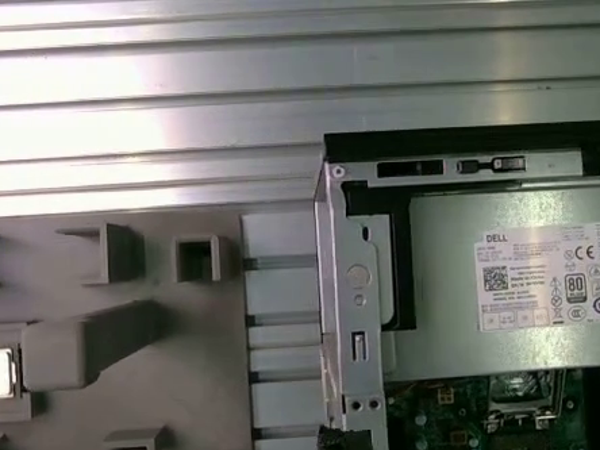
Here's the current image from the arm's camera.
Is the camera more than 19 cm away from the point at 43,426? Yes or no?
yes
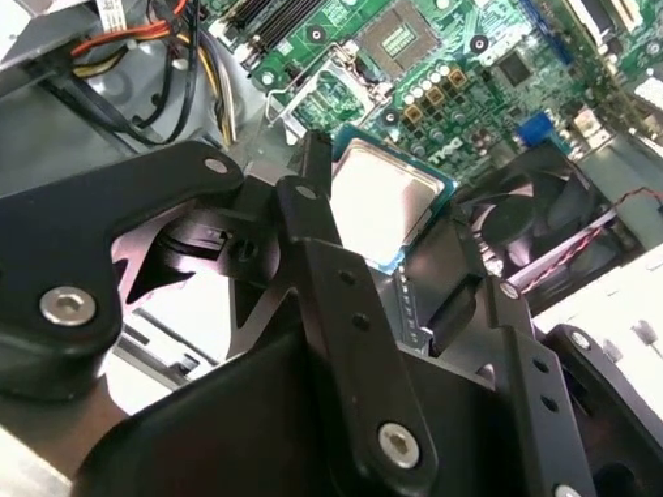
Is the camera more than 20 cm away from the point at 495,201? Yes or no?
yes
